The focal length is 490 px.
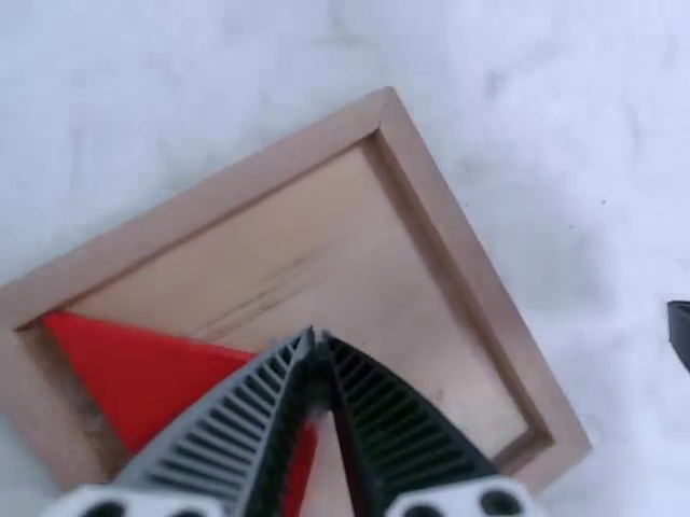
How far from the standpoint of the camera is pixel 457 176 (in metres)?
0.15

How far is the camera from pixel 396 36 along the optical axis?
6.00 inches

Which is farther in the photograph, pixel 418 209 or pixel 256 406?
pixel 418 209

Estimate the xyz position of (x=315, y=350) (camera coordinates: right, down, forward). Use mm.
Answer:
(-8, 23, 124)

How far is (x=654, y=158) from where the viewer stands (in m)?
0.17

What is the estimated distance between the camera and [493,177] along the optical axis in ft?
0.52

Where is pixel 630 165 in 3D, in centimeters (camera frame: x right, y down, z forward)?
(9.8, -3.3, 16.9)

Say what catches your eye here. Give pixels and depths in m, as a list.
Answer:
- tray [464, 259]: 0.150 m

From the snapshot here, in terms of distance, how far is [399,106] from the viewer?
0.15m

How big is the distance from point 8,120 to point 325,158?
8.4cm

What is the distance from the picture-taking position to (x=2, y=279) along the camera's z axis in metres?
0.13

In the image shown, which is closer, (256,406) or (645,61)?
(256,406)

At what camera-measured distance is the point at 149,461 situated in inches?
3.28

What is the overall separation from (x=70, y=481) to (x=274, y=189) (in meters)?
0.09

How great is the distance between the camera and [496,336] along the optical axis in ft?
0.49

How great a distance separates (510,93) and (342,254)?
7.8 cm

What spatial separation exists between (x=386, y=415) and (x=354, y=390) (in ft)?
0.03

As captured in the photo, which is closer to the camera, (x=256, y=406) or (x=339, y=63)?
(x=256, y=406)
